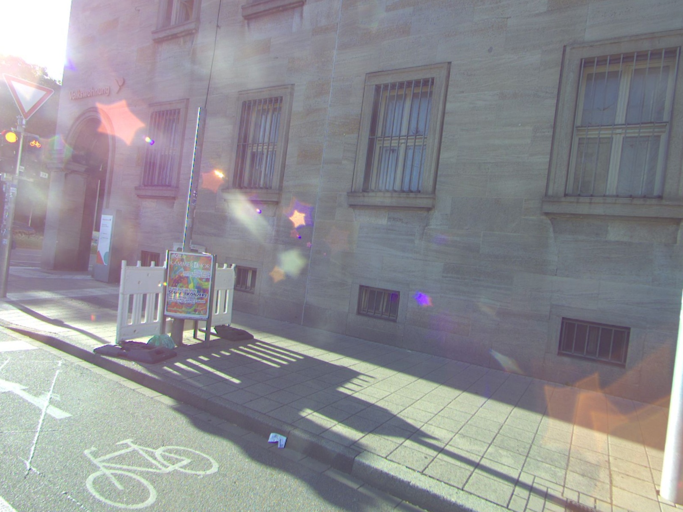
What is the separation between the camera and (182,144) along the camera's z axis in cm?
1067

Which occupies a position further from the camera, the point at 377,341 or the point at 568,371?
the point at 377,341

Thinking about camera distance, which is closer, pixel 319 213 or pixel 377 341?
pixel 377 341

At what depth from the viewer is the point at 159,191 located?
10843 mm

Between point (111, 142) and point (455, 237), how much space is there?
34.3 ft

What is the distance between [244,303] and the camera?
9178 millimetres

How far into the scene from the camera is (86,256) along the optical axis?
14.6 meters

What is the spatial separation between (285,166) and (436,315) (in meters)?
4.38

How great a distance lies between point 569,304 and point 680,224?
1633 millimetres

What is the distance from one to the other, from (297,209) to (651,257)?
5923mm

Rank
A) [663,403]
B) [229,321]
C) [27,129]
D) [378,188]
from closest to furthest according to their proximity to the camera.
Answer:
1. [663,403]
2. [229,321]
3. [378,188]
4. [27,129]

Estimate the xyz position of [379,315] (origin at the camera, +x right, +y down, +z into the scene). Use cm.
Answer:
(70, 105, 775)

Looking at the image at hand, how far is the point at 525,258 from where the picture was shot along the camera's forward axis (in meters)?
6.35

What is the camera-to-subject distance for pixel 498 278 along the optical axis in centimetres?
652

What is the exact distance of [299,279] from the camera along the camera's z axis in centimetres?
849

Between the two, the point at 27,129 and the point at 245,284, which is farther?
the point at 27,129

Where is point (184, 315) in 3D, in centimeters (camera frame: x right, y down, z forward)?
(-215, 79, 575)

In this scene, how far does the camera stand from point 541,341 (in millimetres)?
6126

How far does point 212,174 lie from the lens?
32.9 feet

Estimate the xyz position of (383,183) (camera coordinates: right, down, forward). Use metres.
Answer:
(0.79, -1.32, 8.01)

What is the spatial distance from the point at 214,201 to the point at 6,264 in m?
11.1

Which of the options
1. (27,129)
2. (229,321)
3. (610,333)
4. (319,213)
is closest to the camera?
(610,333)

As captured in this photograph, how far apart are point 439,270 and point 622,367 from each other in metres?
2.83
